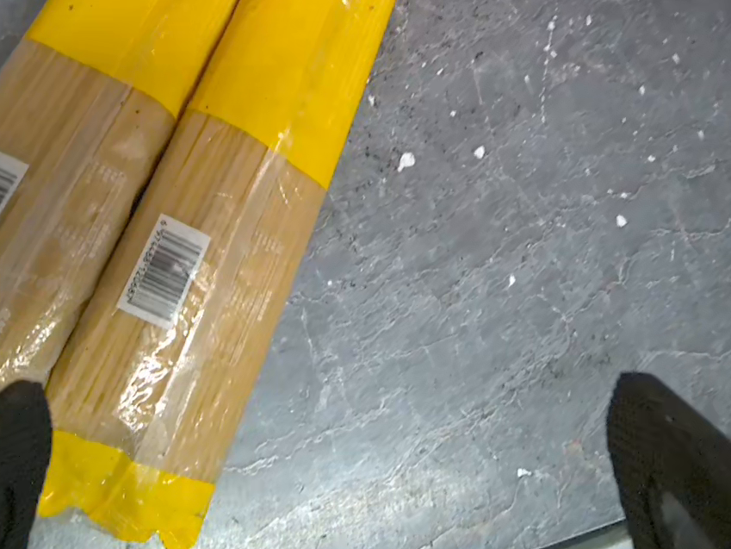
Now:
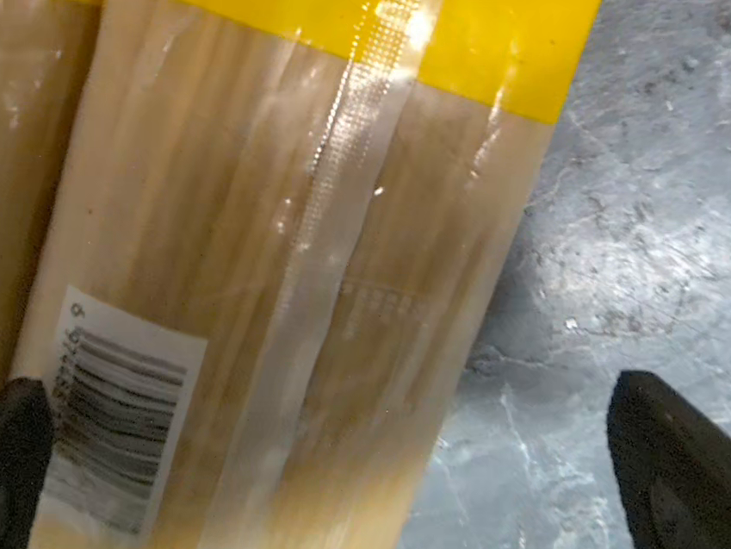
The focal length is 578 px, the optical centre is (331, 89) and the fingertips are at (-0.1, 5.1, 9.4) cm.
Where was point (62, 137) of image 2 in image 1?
[158, 162]
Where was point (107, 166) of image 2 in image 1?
[183, 170]
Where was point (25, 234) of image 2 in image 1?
[133, 196]
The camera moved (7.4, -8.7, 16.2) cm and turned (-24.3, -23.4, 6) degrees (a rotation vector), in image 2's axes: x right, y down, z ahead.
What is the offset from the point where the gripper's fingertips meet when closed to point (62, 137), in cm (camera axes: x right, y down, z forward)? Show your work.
Same point in image 1: (158, 162)
Lens distortion: small
Without the rotation = (158, 162) rotated by (24.3, 23.4, -6) degrees = (396, -85)
Shift in x = 396 − 62 = 334 px
Pixels from centre = 396 − 331 = 65 px
Depth = (focal length × move right − pixels from centre × move ahead) ÷ shift = (578 × 7.4 − 65 × 16.2) ÷ 334 = (4277.2 − 1053) ÷ 334 = 3224.2 ÷ 334 = 9.7 cm
Right of the camera = (x − centre x) × depth ÷ focal length = (62 − 331) × 9.7 ÷ 578 = -4.5 cm
Down from the camera = (y − centre y) × depth ÷ focal length = (137 − 89) × 9.7 ÷ 578 = 0.8 cm
Offset = (right, down, depth) − fingertips = (-4.5, 0.8, 9.7) − (-0.1, 5.1, 9.4) = (-4.4, -4.3, 0.3) cm
Between the fingers? no
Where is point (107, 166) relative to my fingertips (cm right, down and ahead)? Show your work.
Same point in image 1: (183, 170)
Lens distortion: small
Without the rotation = (183, 170) rotated by (24.3, 23.4, -6) degrees = (421, -80)
Shift in x = 421 − 107 = 314 px
Pixels from centre = 421 − 331 = 90 px
Depth = (focal length × move right − pixels from centre × move ahead) ÷ shift = (578 × 7.4 − 90 × 16.2) ÷ 314 = (4277.2 − 1458) ÷ 314 = 2819.2 ÷ 314 = 9.0 cm
Right of the camera = (x − centre x) × depth ÷ focal length = (107 − 331) × 9.0 ÷ 578 = -3.5 cm
Down from the camera = (y − centre y) × depth ÷ focal length = (166 − 89) × 9.0 ÷ 578 = 1.2 cm
Offset = (right, down, depth) − fingertips = (-3.5, 1.2, 9.0) − (-0.1, 5.1, 9.4) = (-3.4, -3.9, -0.4) cm
Between the fingers? no
